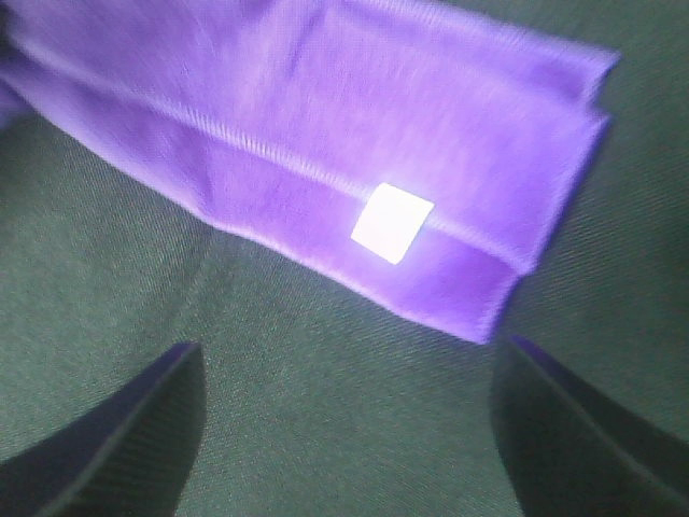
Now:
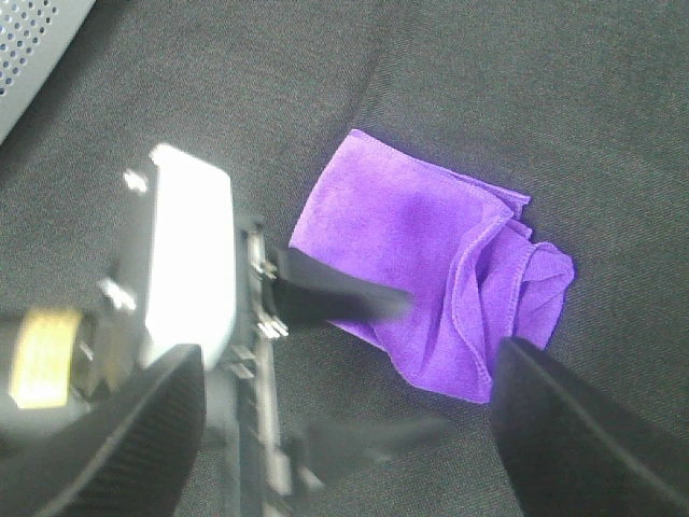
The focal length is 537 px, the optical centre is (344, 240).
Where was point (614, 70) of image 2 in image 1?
out of view
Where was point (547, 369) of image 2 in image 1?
on the gripper
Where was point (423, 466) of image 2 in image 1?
[432, 461]
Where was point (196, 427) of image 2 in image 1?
on the gripper
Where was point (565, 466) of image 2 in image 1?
on the gripper
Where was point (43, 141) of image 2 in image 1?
out of view
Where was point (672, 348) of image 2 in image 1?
out of view
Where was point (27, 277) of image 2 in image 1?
out of view
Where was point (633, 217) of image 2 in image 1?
out of view
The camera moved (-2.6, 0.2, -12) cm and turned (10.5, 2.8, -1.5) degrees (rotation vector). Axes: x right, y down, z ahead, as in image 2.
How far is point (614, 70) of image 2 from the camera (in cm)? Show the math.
Match in image 1: out of view, so can't triangulate
Estimated depth ≈ 39.3 cm
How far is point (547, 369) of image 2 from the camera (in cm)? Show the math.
Match in image 1: it moves with the camera, so can't triangulate
Estimated depth ≈ 9.9 cm
